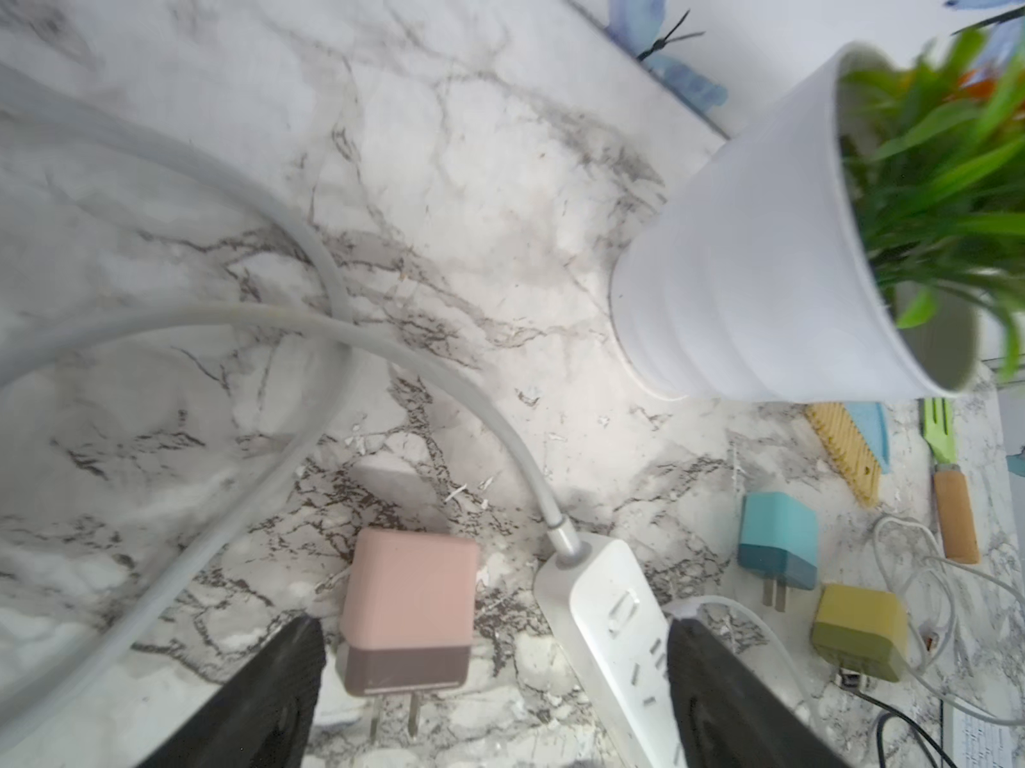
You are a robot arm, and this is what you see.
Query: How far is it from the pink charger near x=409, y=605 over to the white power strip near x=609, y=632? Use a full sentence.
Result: Taking depth into account, the pink charger and the white power strip are 9.0 cm apart.
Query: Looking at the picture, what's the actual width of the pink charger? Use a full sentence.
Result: Width-wise, the pink charger comes in at 4.4 cm.
